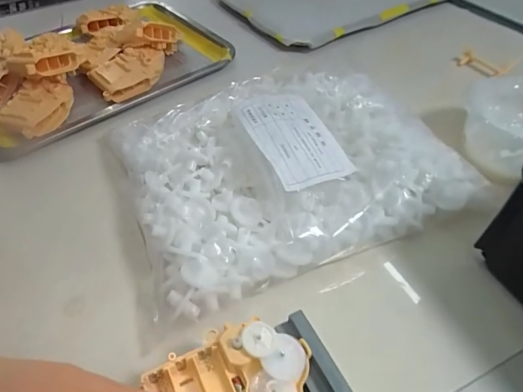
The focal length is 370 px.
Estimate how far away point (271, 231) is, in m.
0.322
